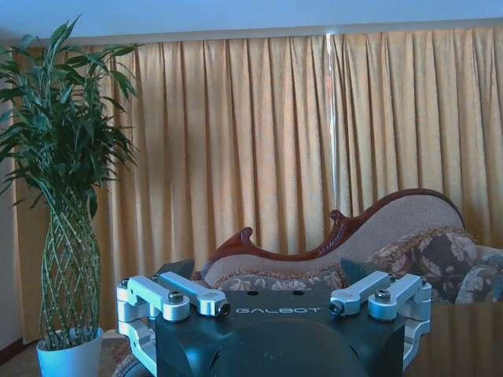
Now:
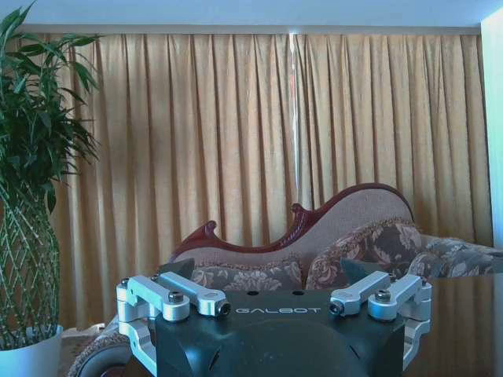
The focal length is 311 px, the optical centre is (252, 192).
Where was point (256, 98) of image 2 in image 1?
[292, 102]
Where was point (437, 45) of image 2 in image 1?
[488, 38]
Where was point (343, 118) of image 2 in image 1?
[384, 121]
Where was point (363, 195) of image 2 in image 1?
[407, 201]
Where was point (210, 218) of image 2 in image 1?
[246, 225]
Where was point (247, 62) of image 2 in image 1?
[283, 65]
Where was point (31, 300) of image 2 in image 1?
[74, 303]
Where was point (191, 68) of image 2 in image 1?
[226, 74]
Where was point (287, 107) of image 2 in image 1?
[324, 110]
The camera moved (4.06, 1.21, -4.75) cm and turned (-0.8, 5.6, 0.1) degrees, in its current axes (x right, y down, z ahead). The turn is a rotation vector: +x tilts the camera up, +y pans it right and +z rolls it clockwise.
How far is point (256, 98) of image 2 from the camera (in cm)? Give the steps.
Match in image 1: (292, 102)
Lens distortion: small
Corrected for the turn = (292, 102) rotated by (0.8, -5.6, -0.1) degrees = (261, 98)
Parallax in x = 261 - 256 = 5 px, too small to triangulate
Depth by eye ≈ 252.5 cm
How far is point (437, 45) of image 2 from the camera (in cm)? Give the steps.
Match in image 1: (488, 38)
Lens distortion: small
Corrected for the turn = (488, 38) rotated by (0.8, -5.6, -0.1) degrees = (444, 42)
Parallax in x = 444 - 437 = 7 px, too small to triangulate
Depth by eye ≈ 274.2 cm
